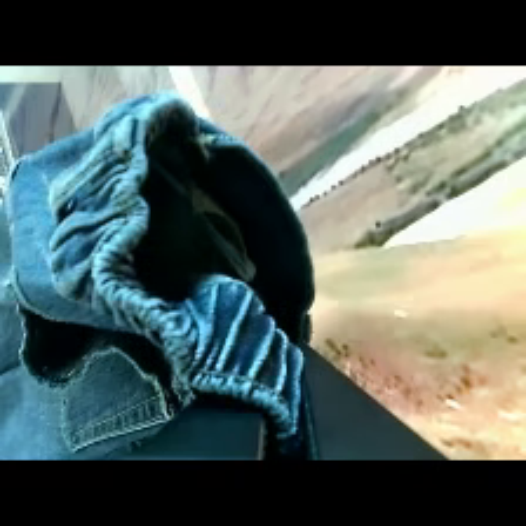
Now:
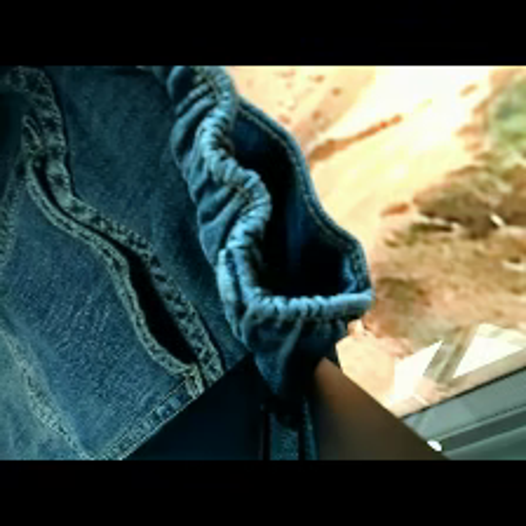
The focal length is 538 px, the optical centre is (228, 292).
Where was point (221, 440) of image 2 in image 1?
on the gripper
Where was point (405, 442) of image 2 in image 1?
on the gripper
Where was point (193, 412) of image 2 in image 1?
on the gripper
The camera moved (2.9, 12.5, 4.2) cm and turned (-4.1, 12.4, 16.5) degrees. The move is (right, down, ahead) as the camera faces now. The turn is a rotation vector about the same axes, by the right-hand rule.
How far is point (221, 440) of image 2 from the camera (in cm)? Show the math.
In image 1: it moves with the camera, so can't triangulate
Depth ~ 10.5 cm
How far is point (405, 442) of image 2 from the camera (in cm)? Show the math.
In image 1: it moves with the camera, so can't triangulate
Depth ~ 10.4 cm
